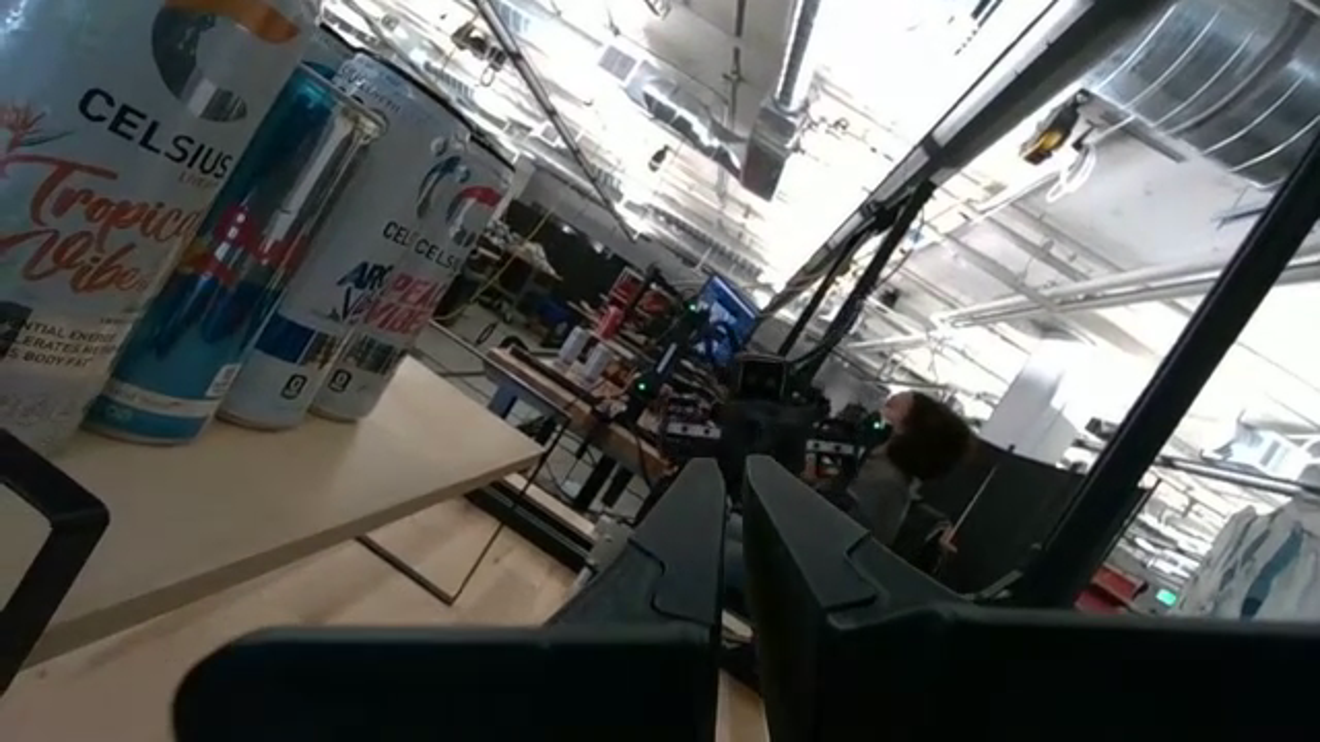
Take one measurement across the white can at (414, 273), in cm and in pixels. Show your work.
Physical size: about 15.0 cm
Edges: (333, 418), (482, 154)
Size in the image = sqrt((482 - 333)^2 + (418 - 154)^2) = 303 px
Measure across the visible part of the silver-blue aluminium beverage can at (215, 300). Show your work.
Physical size: about 13.4 cm
Edges: (133, 440), (338, 92)
Size in the image = sqrt((338 - 133)^2 + (440 - 92)^2) = 404 px
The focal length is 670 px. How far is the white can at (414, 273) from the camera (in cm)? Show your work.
Distance = focal length * physical size / size in the image = 670 * 15.0 / 303 = 33.2 cm
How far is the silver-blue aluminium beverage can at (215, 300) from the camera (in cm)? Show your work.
Distance = focal length * physical size / size in the image = 670 * 13.4 / 404 = 22.2 cm
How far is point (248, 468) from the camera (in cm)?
24.9
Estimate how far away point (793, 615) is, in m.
0.071
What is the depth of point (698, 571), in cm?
6.7
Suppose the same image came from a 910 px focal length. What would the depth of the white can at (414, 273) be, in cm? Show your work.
Distance = focal length * physical size / size in the image = 910 * 15.0 / 303 = 45.0 cm
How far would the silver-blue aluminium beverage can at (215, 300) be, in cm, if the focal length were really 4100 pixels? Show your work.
Distance = focal length * physical size / size in the image = 4100 * 13.4 / 404 = 136.0 cm
